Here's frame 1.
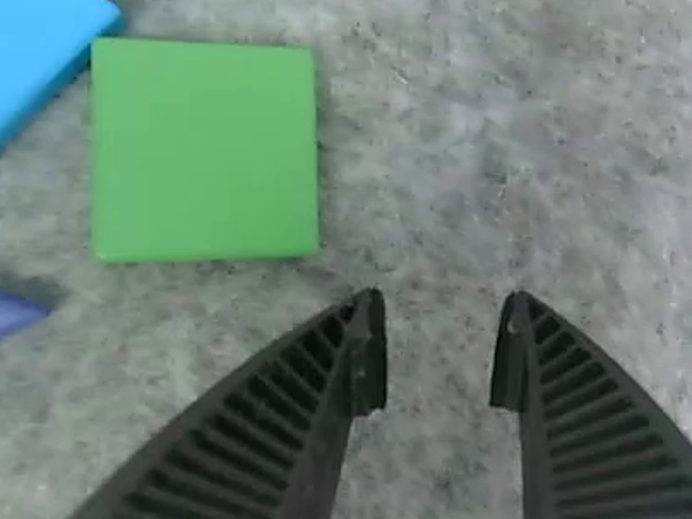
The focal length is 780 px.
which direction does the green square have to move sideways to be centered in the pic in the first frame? Right
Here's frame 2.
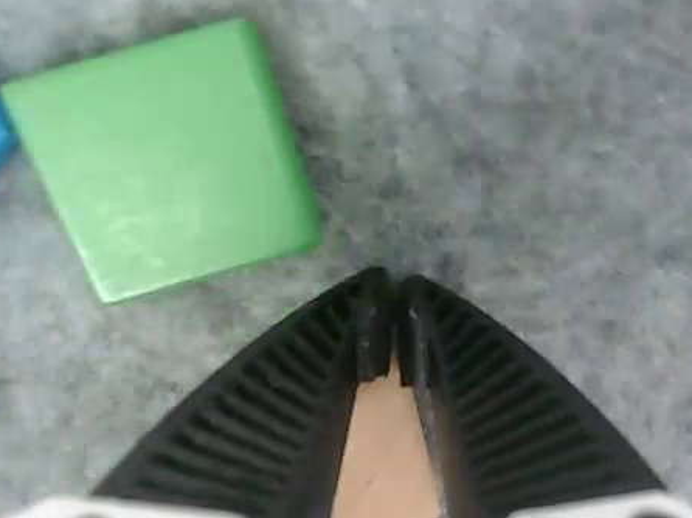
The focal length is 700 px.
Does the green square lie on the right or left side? Left
